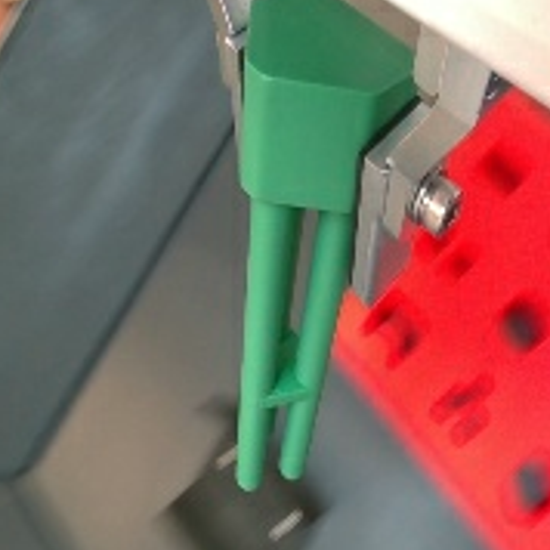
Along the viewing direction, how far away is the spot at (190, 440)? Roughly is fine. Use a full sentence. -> In camera coordinates, the spot at (190, 440) has a depth of 51 cm.
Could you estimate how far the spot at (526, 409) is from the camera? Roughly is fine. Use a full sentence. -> Measured from the camera, the spot at (526, 409) is 36 cm away.
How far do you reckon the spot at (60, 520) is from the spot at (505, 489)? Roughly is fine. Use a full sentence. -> The real-world distance between the spot at (60, 520) and the spot at (505, 489) is approximately 47 cm.
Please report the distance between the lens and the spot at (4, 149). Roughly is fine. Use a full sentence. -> The depth of the spot at (4, 149) is 50 cm.
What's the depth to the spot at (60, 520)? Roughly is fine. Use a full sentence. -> The spot at (60, 520) has a depth from the camera of 54 cm.
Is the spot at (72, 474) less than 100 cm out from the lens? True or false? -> true
